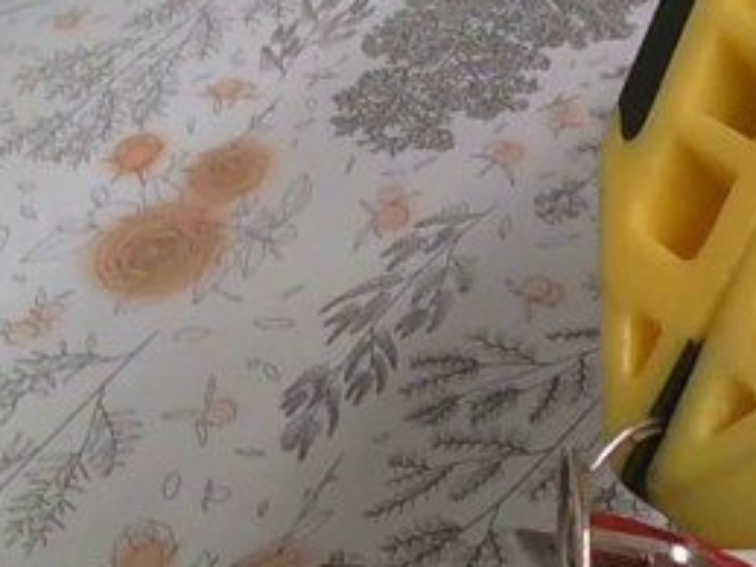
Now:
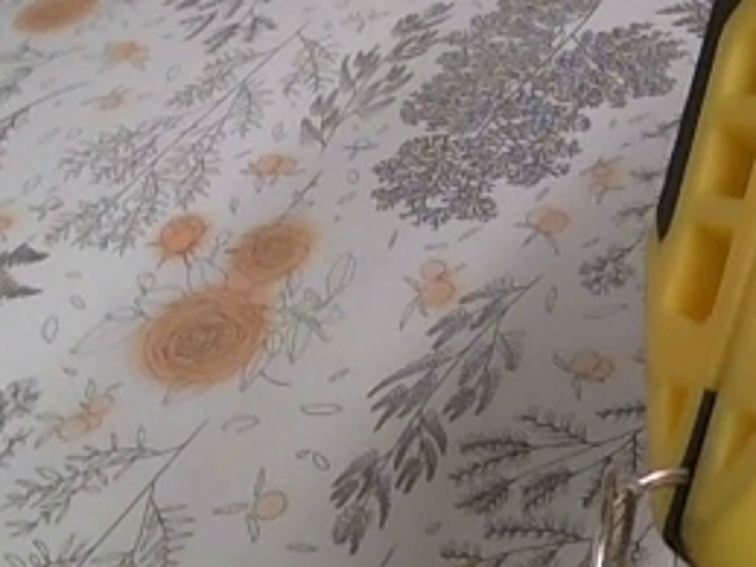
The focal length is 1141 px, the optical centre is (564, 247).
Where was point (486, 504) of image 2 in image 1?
[434, 417]
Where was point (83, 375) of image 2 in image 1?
[33, 283]
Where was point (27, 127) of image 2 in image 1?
out of view
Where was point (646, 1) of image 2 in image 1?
out of view
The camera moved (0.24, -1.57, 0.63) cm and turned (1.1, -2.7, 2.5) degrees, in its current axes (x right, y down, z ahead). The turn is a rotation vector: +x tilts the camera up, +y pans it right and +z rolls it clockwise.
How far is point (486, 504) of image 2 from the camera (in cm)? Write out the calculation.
Match in image 1: (434, 417)
Lens distortion: small
Without the rotation = (434, 417) rotated by (-1.1, 2.7, -2.5) degrees = (496, 443)
Parallax in y = 443 − 504 = -61 px
Pixels from centre = 443 − 247 = 196 px
Depth = (focal length × move down − pixels from centre × move ahead) / parallax = (1141 × (-1.57) − 196 × 0.63) / (-61) = (-1791.37 − 123.48) / (-61) = -1914.85 / (-61) = 31.4 cm
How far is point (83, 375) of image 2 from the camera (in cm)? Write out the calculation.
Match in image 1: (33, 283)
Lens distortion: small
Without the rotation = (33, 283) rotated by (-1.1, 2.7, -2.5) degrees = (99, 326)
Parallax in y = 326 − 375 = -49 px
Pixels from centre = 326 − 247 = 79 px
Depth = (focal length × move down − pixels from centre × move ahead) / parallax = (1141 × (-1.57) − 79 × 0.63) / (-49) = (-1791.37 − 49.77) / (-49) = -1841.14 / (-49) = 37.6 cm
